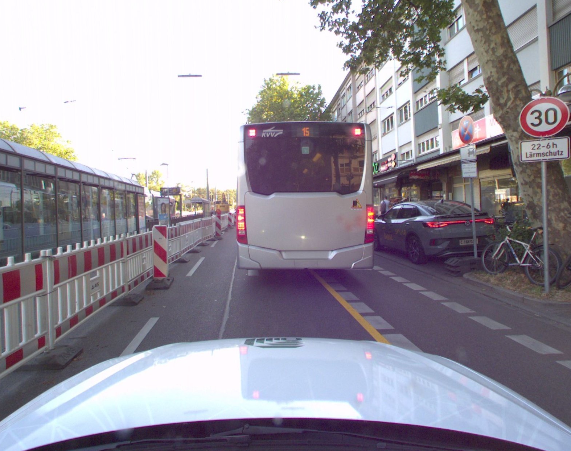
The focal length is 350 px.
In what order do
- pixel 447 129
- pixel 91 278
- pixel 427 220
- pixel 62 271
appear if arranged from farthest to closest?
pixel 447 129
pixel 427 220
pixel 91 278
pixel 62 271

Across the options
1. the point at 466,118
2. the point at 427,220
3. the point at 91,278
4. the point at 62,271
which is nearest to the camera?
the point at 62,271

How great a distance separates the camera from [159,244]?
6938 mm

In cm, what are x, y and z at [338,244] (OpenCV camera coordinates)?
(93, 33, 639)

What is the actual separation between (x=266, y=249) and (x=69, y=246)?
3.25 metres

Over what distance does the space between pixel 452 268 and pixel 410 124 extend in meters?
19.0

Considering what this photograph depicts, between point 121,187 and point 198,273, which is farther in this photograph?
point 121,187

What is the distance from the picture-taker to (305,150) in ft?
20.7

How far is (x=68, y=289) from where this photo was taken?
3895mm

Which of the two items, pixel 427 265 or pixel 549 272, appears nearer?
pixel 549 272

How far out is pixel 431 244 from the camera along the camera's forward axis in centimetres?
852

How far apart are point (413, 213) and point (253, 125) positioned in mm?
5294

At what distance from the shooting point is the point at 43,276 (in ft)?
11.2

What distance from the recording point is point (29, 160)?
7.31 meters

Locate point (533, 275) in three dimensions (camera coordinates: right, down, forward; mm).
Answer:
(4217, 821, 6294)

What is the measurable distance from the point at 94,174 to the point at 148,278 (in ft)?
19.4

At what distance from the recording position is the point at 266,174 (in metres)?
6.30

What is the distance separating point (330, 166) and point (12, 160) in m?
6.21

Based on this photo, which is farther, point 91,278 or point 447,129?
point 447,129

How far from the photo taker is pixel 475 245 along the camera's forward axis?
306 inches

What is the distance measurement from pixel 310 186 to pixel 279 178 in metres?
0.57

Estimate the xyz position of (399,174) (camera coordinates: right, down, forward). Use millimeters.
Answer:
(6853, -3045, 21483)

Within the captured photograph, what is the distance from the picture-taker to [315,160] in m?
6.30
